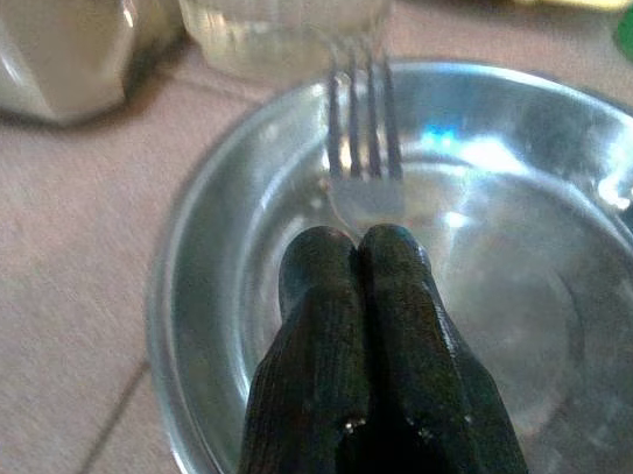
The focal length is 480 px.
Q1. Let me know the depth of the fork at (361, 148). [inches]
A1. About 6 in

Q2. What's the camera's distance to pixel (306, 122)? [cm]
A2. About 16 cm

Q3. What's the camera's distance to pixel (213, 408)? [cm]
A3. About 12 cm

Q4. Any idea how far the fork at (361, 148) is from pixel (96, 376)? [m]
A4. About 0.11 m

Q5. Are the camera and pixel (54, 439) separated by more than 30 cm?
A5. No

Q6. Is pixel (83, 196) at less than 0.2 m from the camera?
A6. Yes

